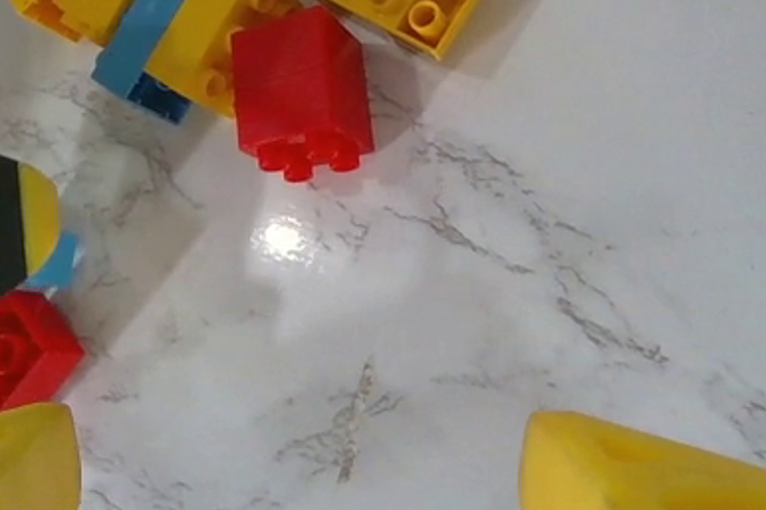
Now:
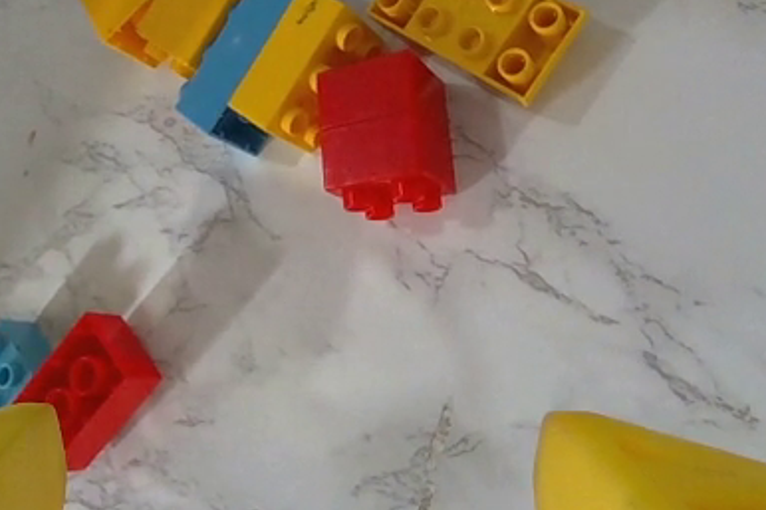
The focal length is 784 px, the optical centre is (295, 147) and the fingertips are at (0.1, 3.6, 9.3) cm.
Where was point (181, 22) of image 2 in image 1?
out of view
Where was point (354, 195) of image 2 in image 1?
[269, 154]
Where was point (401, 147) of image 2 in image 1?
[315, 104]
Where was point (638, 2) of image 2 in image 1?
out of view
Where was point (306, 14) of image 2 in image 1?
out of view
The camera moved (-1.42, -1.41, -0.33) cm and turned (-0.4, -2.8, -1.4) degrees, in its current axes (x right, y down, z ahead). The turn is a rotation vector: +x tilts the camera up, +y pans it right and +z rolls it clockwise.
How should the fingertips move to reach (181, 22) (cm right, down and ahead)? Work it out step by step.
Same point in image 1: out of view, so can't triangulate
Depth by eye ≈ 28.1 cm
Right of the camera = (x - centre x) × depth / focal length = (181 - 295) × 28.1 / 784 = -4.1 cm
Down from the camera = (y - centre y) × depth / focal length = (22 - 147) × 28.1 / 784 = -4.5 cm
From the fingertips = (right, down, depth) - fingertips = (-4.1, -4.5, 28.1) - (0.1, 3.6, 9.3) = (-4.2, -8.1, 18.8) cm
Would closing now pinch that exact spot? no
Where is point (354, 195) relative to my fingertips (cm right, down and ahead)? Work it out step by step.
Same point in image 1: (269, 154)
Lens distortion: small
With the camera's turn undone = (269, 154) rotated by (0.4, 2.8, 1.4) degrees = (307, 148)
Disparity in x = 307 - 354 = -47 px
Pixels from centre = 307 - 295 = 12 px
Depth = (focal length × move right - pixels from centre × move ahead) / disparity = (784 × (-1.42) - 12 × (-0.33)) / (-47) = (-1113.28 - (-3.96)) / (-47) = -1109.32 / (-47) = 23.6 cm
Right of the camera = (x - centre x) × depth / focal length = (354 - 295) × 23.6 / 784 = 1.8 cm
Down from the camera = (y - centre y) × depth / focal length = (195 - 147) × 23.6 / 784 = 1.4 cm
From the fingertips = (right, down, depth) - fingertips = (1.8, 1.4, 23.6) - (0.1, 3.6, 9.3) = (1.7, -2.2, 14.3) cm
Would closing now pinch that exact spot? no
